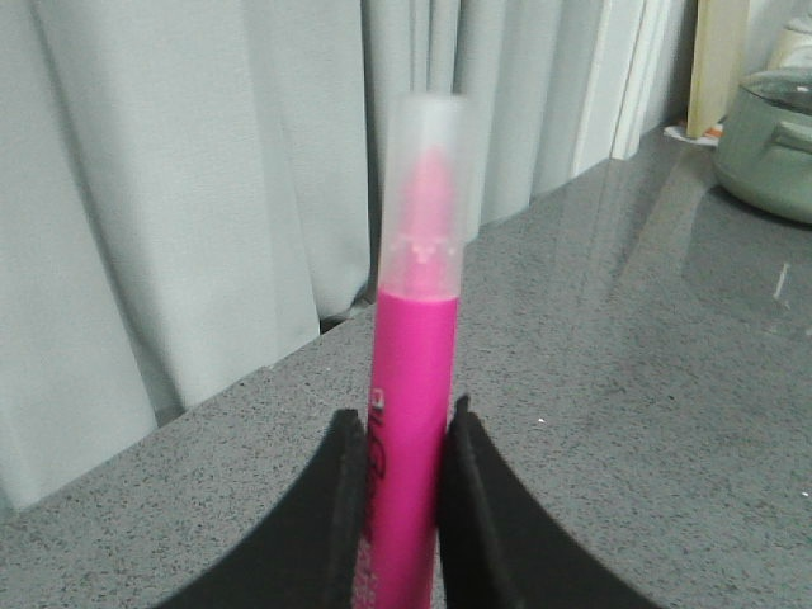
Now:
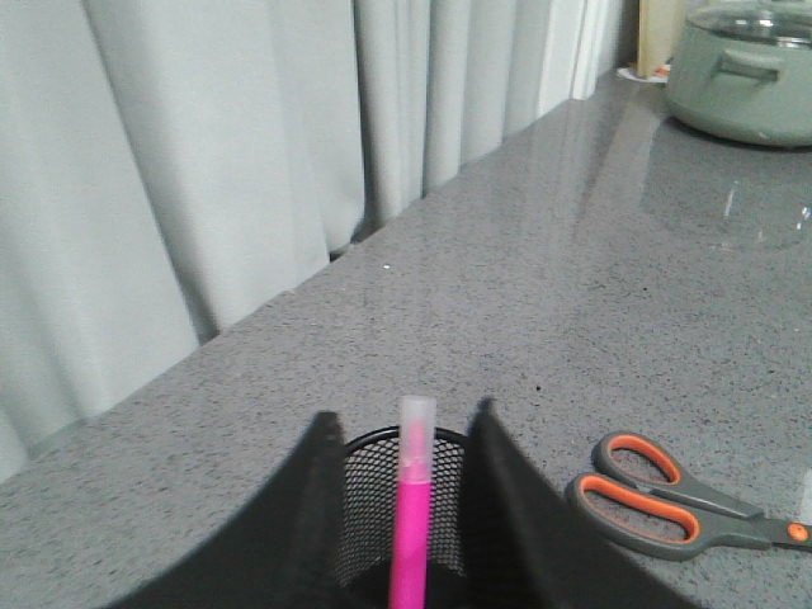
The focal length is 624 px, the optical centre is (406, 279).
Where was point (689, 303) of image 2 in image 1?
[722, 421]
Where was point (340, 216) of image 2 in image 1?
[336, 280]
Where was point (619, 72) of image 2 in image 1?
[666, 131]
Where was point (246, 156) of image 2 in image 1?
[219, 226]
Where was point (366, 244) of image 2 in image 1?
[364, 314]
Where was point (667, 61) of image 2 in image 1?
[720, 121]
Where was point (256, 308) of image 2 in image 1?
[227, 386]
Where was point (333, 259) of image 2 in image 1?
[325, 330]
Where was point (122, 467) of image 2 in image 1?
[32, 583]
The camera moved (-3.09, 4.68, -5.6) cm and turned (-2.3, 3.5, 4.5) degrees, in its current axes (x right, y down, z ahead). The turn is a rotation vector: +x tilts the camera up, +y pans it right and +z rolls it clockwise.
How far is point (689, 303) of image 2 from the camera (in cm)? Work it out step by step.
Match in image 1: (722, 421)
Lens distortion: small
With the camera's turn undone = (722, 421) rotated by (2.3, -3.5, -4.5) degrees = (682, 368)
Disparity in y = 368 - 303 = 65 px
Pixels from centre = 368 - 279 = 89 px
Depth = (focal length * move down - pixels from centre * move ahead) / disparity = (624 * 4.68 - 89 * (-5.6)) / 65 = (2920.32 - (-498.4)) / 65 = 3418.72 / 65 = 52.6 cm
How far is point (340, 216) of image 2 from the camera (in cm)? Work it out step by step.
Match in image 1: (336, 280)
Lens distortion: small
With the camera's turn undone = (336, 280) rotated by (2.3, -3.5, -4.5) degrees = (296, 262)
Disparity in y = 262 - 216 = 46 px
Pixels from centre = 262 - 279 = -17 px
Depth = (focal length * move down - pixels from centre * move ahead) / disparity = (624 * 4.68 - (-17) * (-5.6)) / 46 = (2920.32 - 95.2) / 46 = 2825.12 / 46 = 61.4 cm
